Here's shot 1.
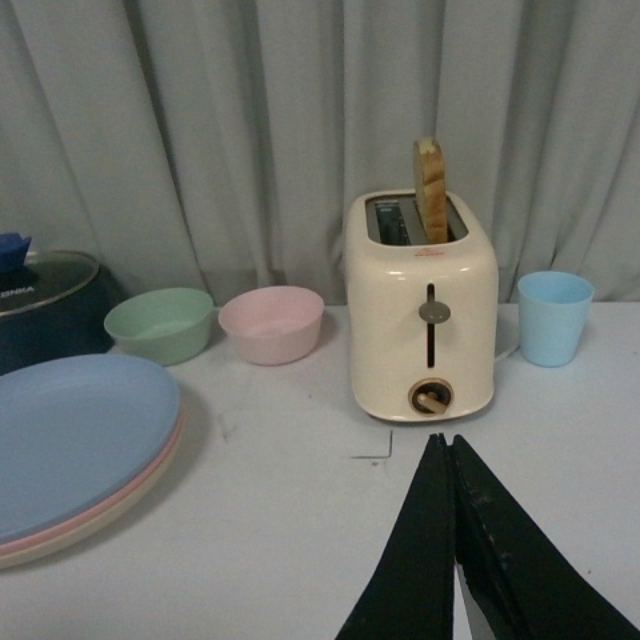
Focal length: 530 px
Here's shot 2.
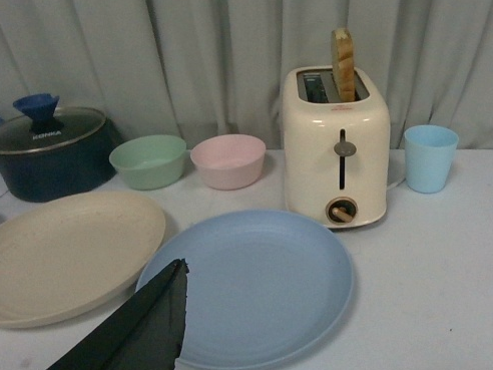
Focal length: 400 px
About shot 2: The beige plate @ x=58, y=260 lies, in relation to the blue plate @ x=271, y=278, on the left side of it in the image.
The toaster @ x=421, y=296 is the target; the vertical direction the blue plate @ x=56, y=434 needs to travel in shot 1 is up.
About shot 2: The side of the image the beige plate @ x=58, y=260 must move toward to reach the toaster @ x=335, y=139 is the right.
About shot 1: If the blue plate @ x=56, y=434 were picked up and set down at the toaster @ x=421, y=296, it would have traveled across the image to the right.
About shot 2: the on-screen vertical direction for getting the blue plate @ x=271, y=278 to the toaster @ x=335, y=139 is up
